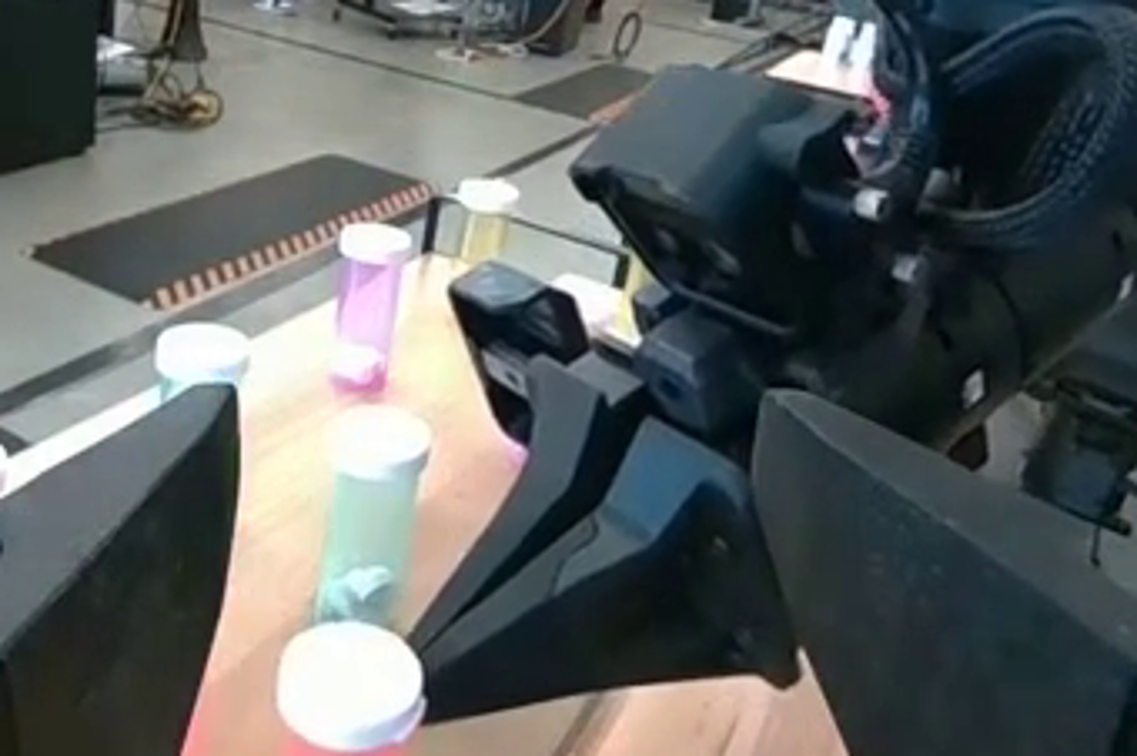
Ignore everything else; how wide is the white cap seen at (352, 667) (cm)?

Around 3 cm.

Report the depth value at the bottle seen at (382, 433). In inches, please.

Around 11 in.

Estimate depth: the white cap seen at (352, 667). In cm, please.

Around 20 cm.

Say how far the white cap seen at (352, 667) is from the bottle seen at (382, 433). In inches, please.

Around 3 in.

